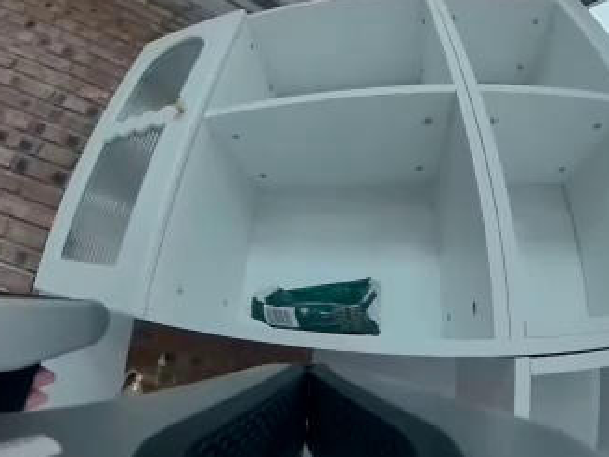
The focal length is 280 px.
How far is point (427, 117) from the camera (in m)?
0.37
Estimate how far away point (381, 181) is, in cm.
53.7
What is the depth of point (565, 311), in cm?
37.3
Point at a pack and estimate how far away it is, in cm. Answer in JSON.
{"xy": [318, 305], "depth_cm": 29.8}
